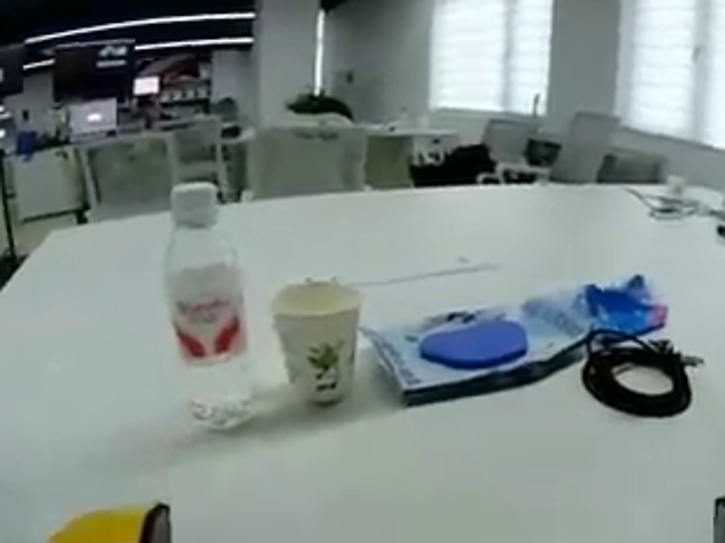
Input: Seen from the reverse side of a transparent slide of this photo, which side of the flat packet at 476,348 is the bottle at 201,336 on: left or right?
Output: Right
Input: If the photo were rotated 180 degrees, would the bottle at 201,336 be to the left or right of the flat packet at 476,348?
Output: Right
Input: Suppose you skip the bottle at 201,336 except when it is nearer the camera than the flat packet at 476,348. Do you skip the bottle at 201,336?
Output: No
